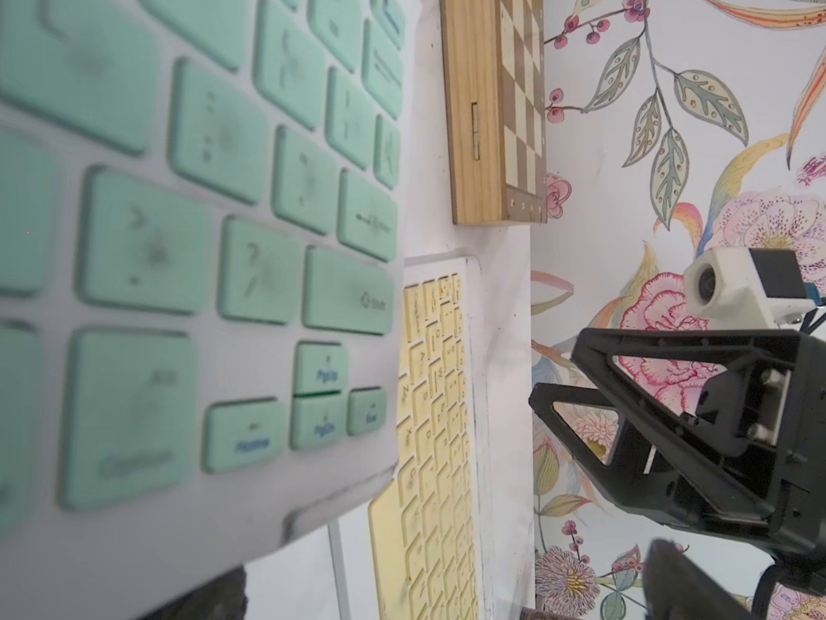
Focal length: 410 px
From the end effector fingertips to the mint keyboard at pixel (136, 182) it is 4 in.
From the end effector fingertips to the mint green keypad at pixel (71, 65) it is 4 in.
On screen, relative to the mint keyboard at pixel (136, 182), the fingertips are lower.
